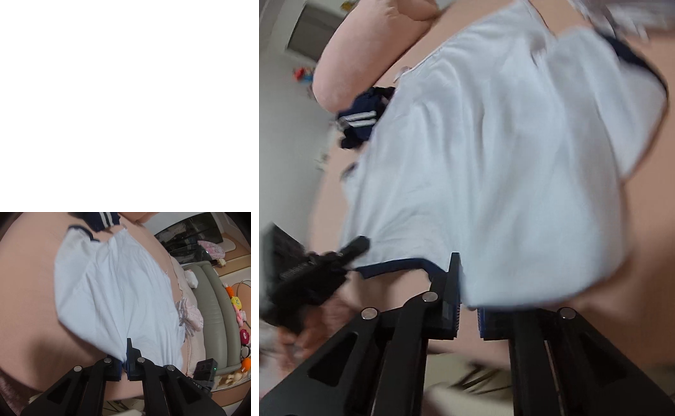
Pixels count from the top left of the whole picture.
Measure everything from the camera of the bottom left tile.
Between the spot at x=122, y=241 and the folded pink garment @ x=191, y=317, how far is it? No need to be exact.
about 17 inches

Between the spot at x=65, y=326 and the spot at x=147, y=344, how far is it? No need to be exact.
about 6 inches

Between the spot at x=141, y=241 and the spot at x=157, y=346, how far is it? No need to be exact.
about 20 inches

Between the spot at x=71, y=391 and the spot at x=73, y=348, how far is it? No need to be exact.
about 3 inches

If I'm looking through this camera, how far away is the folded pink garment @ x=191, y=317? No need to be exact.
about 15 inches

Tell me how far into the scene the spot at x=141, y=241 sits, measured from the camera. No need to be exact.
about 16 inches

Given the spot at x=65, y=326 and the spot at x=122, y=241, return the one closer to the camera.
the spot at x=65, y=326

